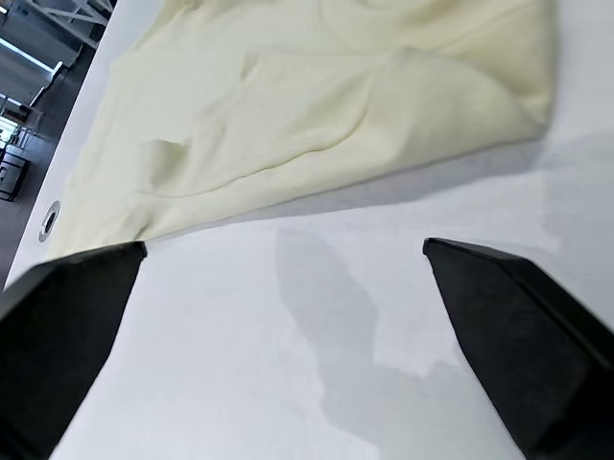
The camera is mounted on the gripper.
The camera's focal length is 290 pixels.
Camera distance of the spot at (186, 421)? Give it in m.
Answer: 0.158m
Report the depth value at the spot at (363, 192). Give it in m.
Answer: 0.135m
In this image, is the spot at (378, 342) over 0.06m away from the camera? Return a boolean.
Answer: True
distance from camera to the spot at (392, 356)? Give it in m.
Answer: 0.110m
